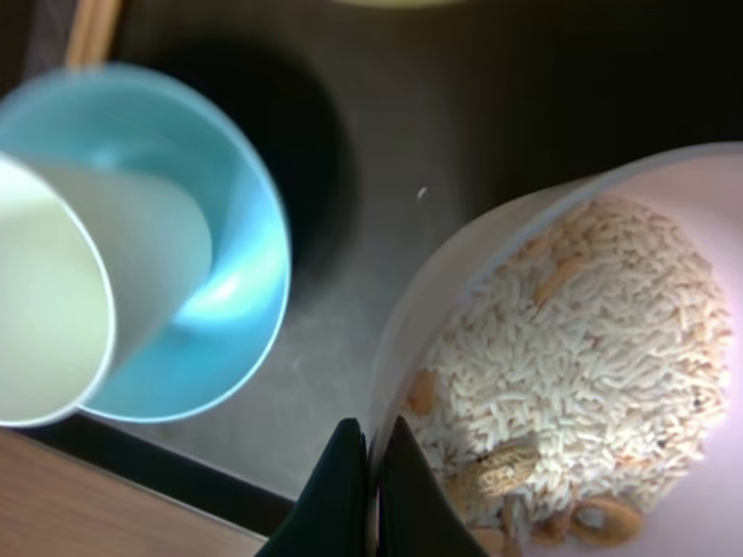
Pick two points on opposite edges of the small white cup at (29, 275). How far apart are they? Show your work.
Physical size ≈ 7.3 cm
Edge pixels: (1, 425), (51, 164)
Size in the image = sqrt((51 - 1)^2 + (425 - 164)^2) = 266 px
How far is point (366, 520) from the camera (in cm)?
7.0
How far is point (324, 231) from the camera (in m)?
0.204
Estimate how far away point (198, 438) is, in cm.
23.1
